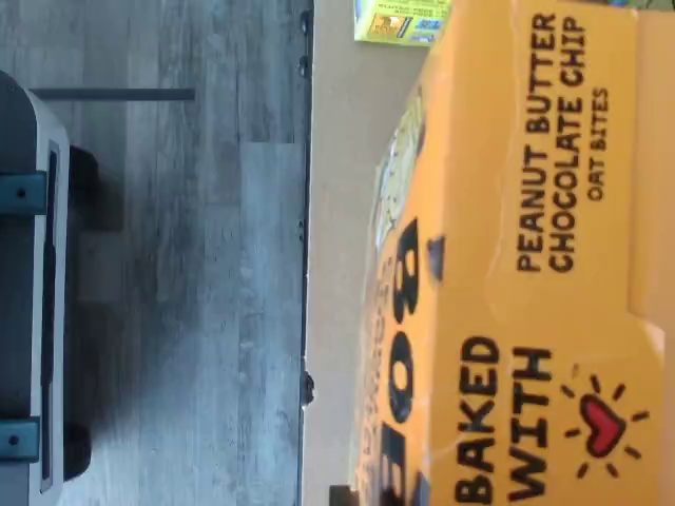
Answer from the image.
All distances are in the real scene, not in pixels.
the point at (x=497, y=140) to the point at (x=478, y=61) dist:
1.5 cm.
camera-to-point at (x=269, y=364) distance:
96.4 cm.
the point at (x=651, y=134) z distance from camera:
11.4 cm.
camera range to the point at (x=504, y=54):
11.5 cm.
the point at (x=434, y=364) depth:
11.1 cm.
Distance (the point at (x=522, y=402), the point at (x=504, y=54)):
6.2 cm.
